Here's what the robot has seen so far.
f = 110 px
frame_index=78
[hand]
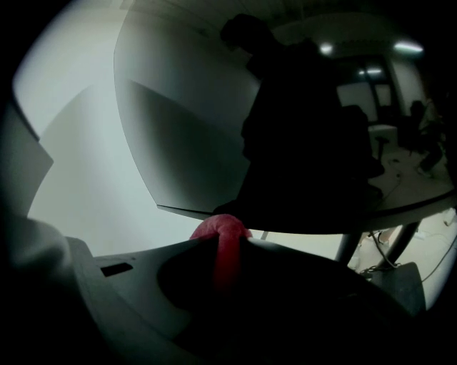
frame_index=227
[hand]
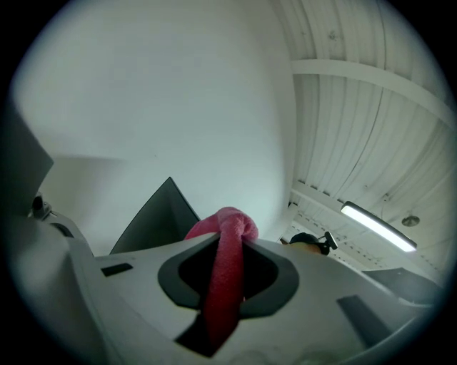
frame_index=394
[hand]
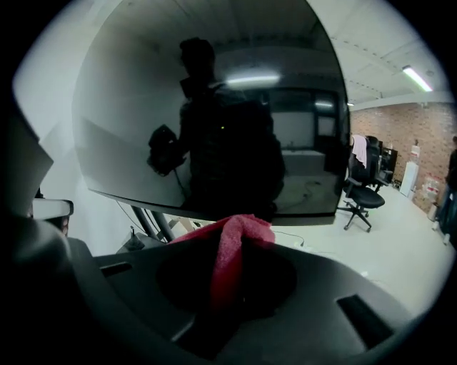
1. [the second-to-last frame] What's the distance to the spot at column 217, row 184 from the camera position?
Somewhere near 0.561 metres.
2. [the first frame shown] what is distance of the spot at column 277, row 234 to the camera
Somewhere near 1.088 metres.
